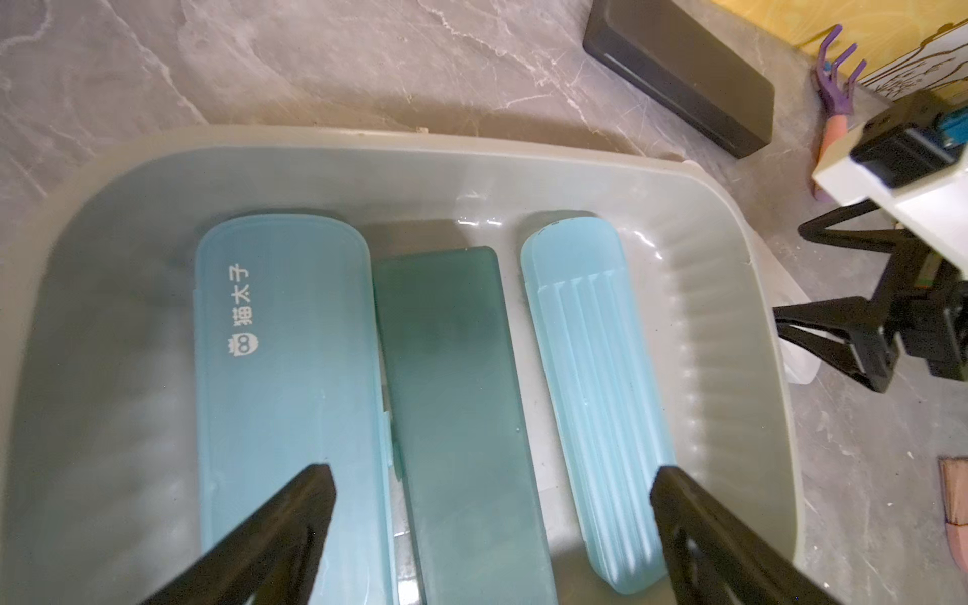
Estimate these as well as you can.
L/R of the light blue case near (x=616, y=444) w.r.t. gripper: right
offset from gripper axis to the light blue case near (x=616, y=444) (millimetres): 83 to the right and 88 down
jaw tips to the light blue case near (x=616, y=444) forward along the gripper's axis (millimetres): 88
